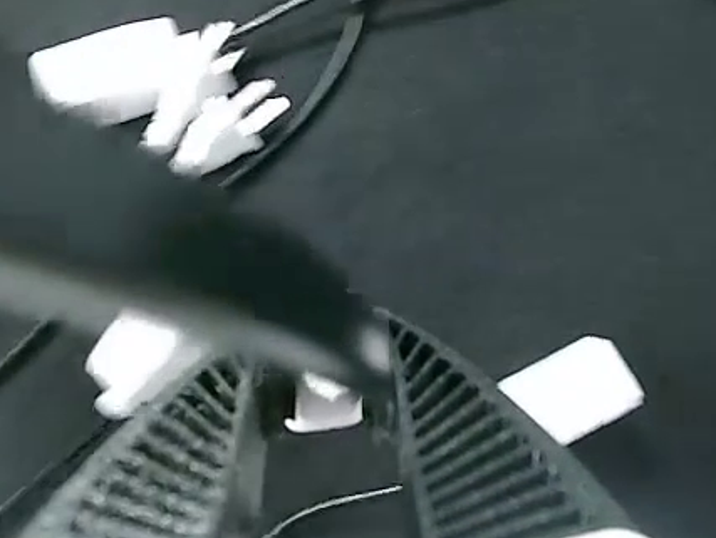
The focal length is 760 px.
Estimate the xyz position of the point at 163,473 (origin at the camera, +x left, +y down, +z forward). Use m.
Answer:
(0.023, 0.024, 0.094)

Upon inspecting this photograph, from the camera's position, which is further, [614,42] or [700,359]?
[614,42]

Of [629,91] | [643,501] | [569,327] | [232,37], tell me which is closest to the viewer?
[643,501]

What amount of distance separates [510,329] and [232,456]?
0.156m

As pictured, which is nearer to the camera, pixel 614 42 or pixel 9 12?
pixel 614 42

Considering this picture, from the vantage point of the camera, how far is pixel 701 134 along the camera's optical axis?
10.06 inches

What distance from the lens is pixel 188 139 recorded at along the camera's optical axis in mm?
266

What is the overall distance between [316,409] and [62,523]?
0.152 feet

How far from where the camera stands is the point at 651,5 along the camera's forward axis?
277 millimetres

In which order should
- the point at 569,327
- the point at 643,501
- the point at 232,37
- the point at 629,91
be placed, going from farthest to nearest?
1. the point at 232,37
2. the point at 629,91
3. the point at 569,327
4. the point at 643,501

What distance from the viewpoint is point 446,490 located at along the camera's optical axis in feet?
0.303

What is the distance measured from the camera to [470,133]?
26.6cm

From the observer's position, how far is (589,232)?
0.248 meters

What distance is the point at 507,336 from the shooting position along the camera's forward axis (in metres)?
0.239

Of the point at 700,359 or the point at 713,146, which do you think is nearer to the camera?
the point at 700,359

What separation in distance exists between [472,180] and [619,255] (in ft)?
0.179

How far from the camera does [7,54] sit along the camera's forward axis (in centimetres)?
30.2

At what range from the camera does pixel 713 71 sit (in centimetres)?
26.4

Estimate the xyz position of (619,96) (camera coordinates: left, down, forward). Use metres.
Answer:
(-0.093, -0.061, 0.265)

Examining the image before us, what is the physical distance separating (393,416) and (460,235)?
0.483ft

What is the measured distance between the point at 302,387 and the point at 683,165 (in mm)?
183

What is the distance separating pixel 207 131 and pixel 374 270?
2.98 inches

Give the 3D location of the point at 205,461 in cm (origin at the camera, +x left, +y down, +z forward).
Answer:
(1.9, 2.4, 9.7)
